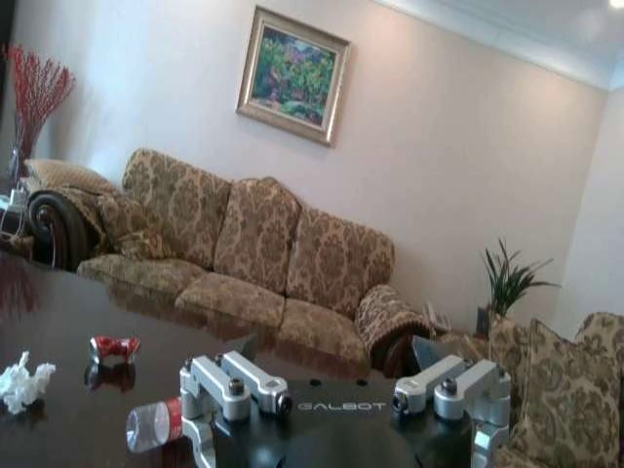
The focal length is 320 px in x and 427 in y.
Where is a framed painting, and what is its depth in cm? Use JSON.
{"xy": [295, 65], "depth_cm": 256.2}
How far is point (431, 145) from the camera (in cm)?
265.2
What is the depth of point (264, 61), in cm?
254.8
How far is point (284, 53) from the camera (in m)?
2.548
